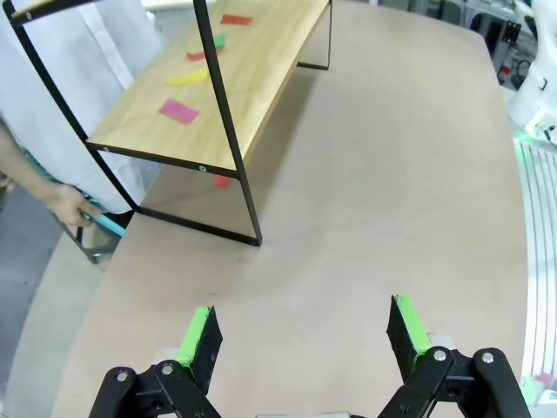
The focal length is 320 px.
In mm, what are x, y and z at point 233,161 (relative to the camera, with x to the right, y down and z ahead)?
(-45, -48, 279)

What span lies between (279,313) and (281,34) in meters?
0.367

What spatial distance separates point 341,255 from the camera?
40.0cm

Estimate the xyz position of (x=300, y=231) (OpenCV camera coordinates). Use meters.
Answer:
(0.023, 0.022, 0.419)

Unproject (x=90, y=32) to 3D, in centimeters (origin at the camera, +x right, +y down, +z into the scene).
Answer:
(-31.8, -30.0, 39.1)

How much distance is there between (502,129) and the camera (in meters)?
0.500

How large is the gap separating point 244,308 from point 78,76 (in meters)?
0.447

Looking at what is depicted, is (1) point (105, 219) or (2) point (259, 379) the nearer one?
(2) point (259, 379)

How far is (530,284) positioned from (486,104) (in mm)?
377

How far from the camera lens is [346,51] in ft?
2.053

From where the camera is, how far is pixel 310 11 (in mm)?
421

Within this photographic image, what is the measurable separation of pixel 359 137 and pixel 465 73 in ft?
1.180

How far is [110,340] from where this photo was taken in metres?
0.355

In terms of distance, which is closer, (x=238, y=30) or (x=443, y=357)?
(x=443, y=357)

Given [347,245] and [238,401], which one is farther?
[347,245]

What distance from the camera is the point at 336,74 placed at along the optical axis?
1.916 feet

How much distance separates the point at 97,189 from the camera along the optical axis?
22.62 inches

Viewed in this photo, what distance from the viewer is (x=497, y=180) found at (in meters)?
0.444

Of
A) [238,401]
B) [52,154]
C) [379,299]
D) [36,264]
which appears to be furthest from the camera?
[36,264]

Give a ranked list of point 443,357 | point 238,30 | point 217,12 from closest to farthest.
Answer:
point 443,357 → point 238,30 → point 217,12

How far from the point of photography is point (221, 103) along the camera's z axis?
0.673 ft

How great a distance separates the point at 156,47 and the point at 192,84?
1.063 feet

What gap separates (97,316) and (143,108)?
28.5 cm
